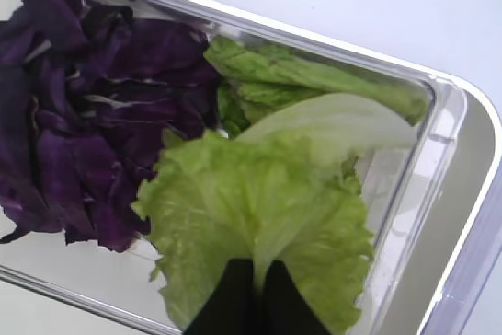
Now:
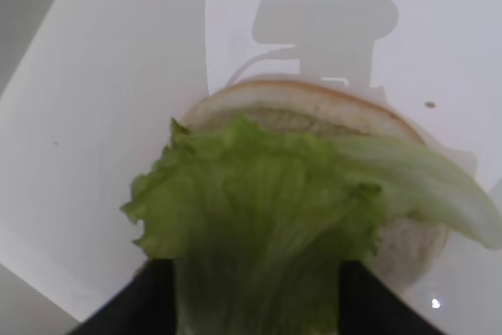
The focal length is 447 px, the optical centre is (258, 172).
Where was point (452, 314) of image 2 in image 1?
out of view
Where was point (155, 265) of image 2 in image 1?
on the gripper
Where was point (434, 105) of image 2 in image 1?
out of view
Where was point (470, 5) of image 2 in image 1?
[104, 332]
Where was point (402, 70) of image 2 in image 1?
out of view
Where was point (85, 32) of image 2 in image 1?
out of view
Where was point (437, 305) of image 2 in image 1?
out of view
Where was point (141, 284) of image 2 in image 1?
on the gripper
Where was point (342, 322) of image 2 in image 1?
on the gripper
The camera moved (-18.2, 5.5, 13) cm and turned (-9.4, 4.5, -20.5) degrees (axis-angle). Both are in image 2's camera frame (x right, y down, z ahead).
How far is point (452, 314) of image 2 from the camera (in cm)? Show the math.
In image 1: out of view, so can't triangulate
Depth by eye: about 15.2 cm
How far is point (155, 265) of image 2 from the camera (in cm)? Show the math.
In image 1: it moves with the camera, so can't triangulate
Depth by eye: about 11.2 cm
